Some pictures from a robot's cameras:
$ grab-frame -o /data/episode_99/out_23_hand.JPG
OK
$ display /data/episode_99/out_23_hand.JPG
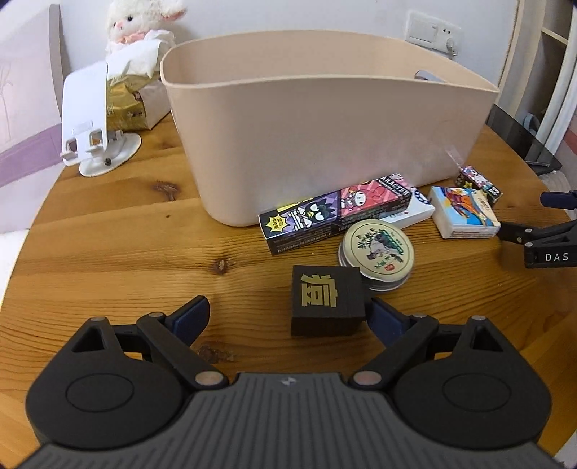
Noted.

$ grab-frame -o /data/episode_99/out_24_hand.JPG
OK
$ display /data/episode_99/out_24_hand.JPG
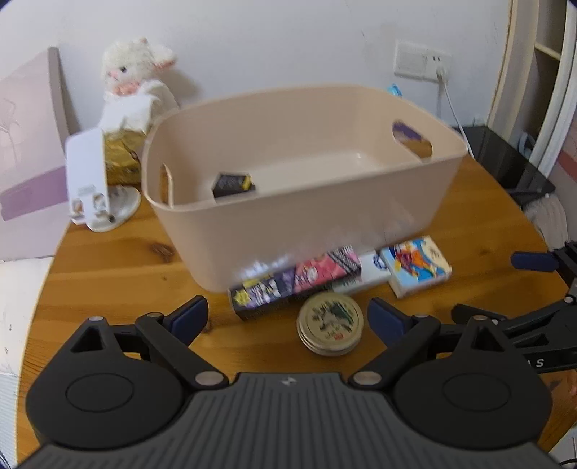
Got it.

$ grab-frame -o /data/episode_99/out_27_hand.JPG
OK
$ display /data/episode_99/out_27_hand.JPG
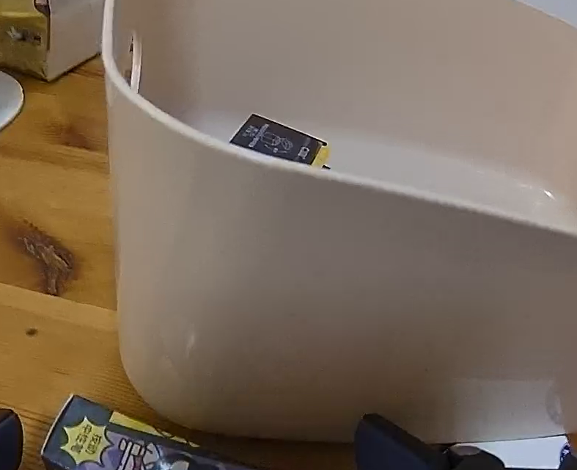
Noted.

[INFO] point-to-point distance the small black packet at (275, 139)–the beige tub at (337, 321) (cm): 14.4
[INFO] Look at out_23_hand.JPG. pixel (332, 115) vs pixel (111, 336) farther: pixel (332, 115)
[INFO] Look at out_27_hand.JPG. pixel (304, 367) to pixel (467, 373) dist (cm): 4.3
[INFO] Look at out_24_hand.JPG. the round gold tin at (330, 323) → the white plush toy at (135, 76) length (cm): 48.8
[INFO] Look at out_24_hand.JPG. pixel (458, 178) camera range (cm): 37.3
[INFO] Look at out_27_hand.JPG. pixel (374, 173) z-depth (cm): 29.7
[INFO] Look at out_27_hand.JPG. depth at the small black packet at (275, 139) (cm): 24.3
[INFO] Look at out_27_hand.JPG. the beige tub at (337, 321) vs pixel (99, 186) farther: pixel (99, 186)
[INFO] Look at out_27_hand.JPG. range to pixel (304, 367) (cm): 12.8
